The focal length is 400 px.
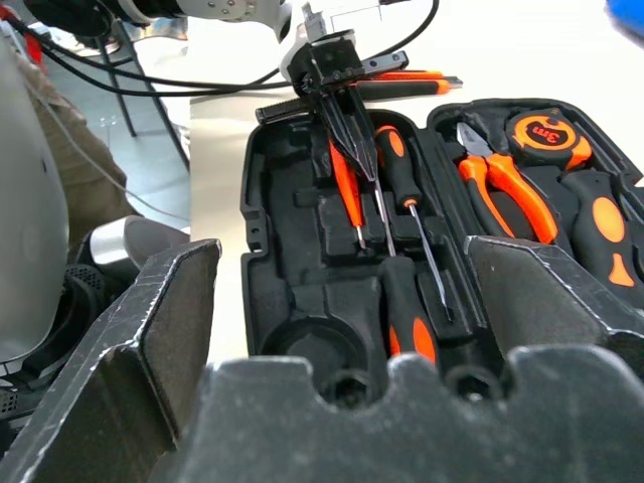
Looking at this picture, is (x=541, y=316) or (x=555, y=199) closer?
(x=541, y=316)

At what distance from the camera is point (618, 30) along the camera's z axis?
469 mm

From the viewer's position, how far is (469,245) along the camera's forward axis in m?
0.100

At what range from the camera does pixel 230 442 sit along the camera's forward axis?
0.041 m

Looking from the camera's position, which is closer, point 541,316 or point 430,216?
point 541,316

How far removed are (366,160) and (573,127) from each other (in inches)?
6.95

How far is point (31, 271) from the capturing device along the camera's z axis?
0.830 feet

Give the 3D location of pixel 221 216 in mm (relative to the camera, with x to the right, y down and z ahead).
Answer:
(-69, -16, 290)

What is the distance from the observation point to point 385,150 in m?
0.302

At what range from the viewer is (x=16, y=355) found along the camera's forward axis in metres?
0.273

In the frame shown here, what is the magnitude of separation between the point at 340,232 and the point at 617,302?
202 mm

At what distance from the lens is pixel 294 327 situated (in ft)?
0.724

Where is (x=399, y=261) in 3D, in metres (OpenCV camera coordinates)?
(0.051, 0.014, 0.242)

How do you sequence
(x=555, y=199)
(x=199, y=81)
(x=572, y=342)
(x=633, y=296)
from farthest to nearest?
(x=199, y=81) → (x=555, y=199) → (x=633, y=296) → (x=572, y=342)

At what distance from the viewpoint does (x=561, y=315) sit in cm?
6.5

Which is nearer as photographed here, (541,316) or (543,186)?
(541,316)

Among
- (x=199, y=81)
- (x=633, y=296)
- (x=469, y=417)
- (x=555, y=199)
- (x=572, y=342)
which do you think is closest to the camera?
(x=469, y=417)

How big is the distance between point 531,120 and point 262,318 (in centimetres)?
27.1

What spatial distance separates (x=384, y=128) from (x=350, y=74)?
0.194 feet

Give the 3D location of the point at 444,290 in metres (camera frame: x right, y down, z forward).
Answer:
(0.076, 0.031, 0.234)

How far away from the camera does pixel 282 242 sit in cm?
26.7

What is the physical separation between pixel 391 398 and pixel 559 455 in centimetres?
1.8

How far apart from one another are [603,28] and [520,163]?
0.324 m
